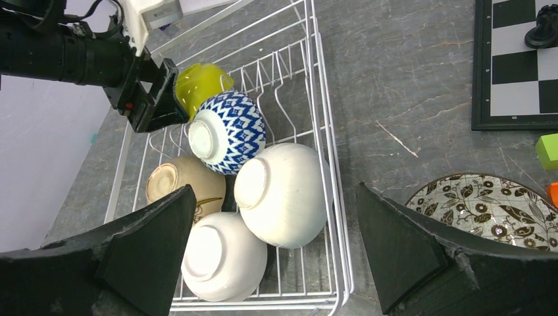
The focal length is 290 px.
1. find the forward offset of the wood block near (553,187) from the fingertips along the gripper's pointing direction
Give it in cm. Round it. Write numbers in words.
Five centimetres.
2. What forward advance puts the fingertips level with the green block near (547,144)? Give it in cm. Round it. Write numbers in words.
Eight centimetres.
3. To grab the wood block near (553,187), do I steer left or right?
Right.
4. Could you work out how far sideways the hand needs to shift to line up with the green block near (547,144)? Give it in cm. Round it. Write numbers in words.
Right twenty-three centimetres.
